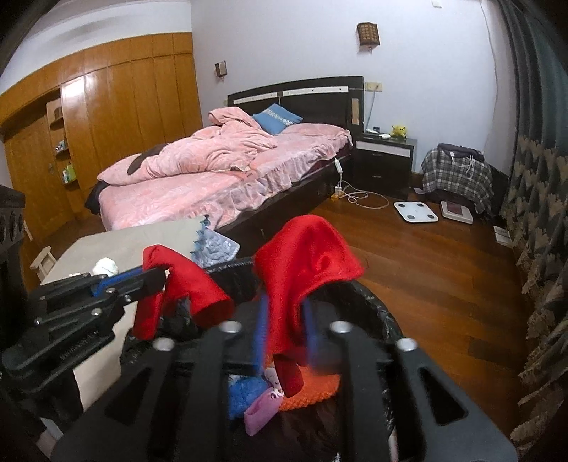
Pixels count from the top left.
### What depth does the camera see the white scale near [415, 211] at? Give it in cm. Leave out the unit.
139.3

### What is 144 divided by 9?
16

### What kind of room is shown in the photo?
A bedroom

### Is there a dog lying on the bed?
No, there isn't.

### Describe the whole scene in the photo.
A black gripper holds a crumpled red item over a round container lined with black plastic, which has a few colourful things inside. Behind it is a bed with pink bedding and a dark headboard, next to a dark nightstand. There is also a wooden wardrobe on the left and a dark curtain on the right.

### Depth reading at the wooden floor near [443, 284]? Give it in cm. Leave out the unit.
84.0

